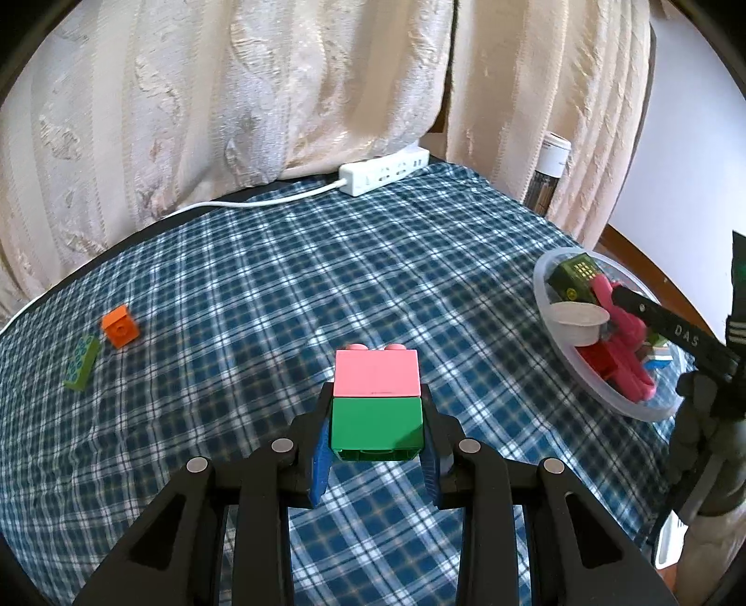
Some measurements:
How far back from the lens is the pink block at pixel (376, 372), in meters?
0.103 meters
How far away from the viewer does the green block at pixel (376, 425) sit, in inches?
3.6 inches
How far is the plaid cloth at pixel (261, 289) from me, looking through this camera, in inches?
10.2 inches
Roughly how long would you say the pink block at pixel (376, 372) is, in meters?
0.031 meters
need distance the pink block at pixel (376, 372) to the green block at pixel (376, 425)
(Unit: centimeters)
2.0 centimeters
